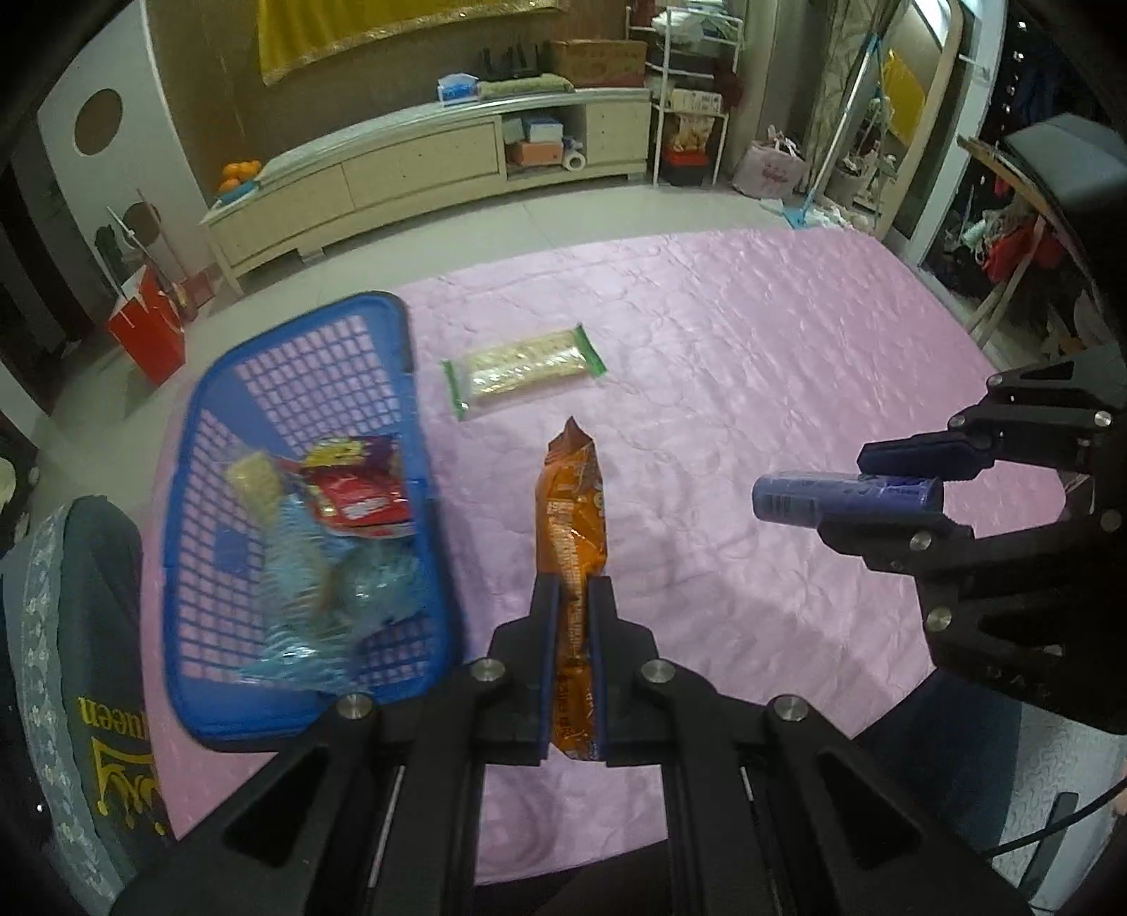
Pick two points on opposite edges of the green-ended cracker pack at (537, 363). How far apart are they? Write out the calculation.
True size ≈ 13.4 cm
Endpoints: (449, 391), (592, 346)
Apparent size = √((592 - 449)² + (391 - 346)²) = 150 px
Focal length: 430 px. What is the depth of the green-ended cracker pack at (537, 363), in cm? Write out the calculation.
Distance from the camera = focal length · true size / apparent size = 430 · 13.4 / 150 = 38.4 cm
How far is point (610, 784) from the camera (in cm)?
21.8
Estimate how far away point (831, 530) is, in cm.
12.7
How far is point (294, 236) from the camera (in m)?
1.149
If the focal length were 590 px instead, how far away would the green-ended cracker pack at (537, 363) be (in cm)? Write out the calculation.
Distance from the camera = focal length · true size / apparent size = 590 · 13.4 / 150 = 52.7 cm
